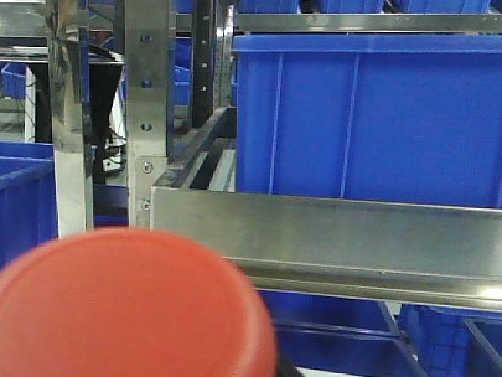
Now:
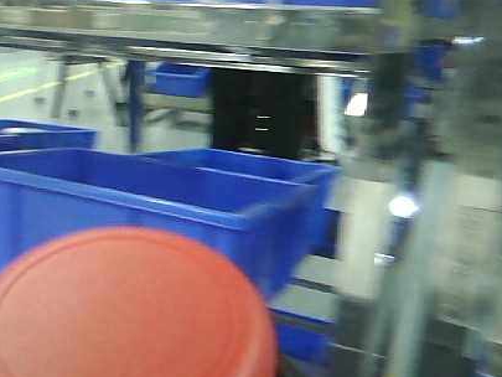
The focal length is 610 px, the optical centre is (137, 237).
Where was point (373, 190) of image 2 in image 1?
[71, 150]
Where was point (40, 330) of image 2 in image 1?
moved
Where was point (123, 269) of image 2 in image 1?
moved
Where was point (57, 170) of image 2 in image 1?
out of view
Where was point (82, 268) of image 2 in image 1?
moved
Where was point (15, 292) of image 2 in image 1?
moved
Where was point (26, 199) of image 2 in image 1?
out of view
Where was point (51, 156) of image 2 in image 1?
out of view
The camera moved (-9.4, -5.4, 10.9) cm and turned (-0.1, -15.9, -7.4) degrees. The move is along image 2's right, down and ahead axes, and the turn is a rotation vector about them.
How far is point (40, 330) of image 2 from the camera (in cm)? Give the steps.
In image 1: it moved, so can't triangulate
Depth ≈ 7.8 cm
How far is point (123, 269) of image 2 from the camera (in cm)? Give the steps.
In image 1: it moved, so can't triangulate
Depth ≈ 8.6 cm
